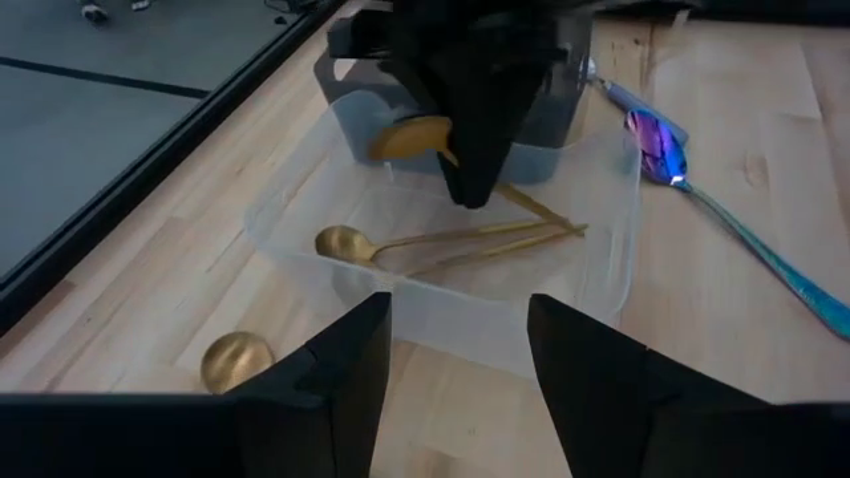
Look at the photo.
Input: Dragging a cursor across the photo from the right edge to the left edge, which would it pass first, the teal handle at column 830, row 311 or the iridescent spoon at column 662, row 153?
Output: the teal handle
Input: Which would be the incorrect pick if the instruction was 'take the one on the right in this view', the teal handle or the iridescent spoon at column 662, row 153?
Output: the iridescent spoon
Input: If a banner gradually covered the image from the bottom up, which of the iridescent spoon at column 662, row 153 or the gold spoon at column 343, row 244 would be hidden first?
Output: the gold spoon
